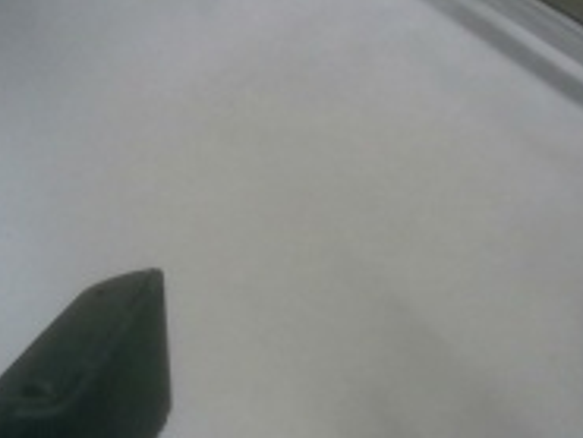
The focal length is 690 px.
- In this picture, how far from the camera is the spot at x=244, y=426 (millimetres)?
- 172 millimetres
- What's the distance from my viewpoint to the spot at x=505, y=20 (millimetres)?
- 233 millimetres
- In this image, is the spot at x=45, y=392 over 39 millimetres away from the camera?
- yes
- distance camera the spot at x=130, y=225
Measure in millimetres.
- 215 millimetres
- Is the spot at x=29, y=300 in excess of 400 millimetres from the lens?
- no
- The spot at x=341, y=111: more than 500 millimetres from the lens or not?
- no
